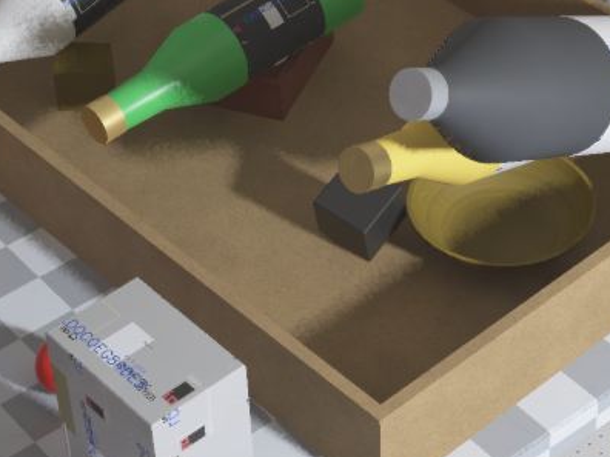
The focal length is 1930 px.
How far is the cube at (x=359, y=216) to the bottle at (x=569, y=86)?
0.21 meters
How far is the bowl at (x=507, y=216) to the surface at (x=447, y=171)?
0.12 meters
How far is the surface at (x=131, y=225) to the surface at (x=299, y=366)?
0.16 meters
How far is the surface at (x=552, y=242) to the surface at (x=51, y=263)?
0.34 meters
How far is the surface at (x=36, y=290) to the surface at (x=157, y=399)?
0.33 meters
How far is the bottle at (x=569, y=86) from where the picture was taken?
1.13 meters
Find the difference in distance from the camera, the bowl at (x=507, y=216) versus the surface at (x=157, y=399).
0.34 meters
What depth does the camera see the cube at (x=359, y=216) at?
1.29 meters
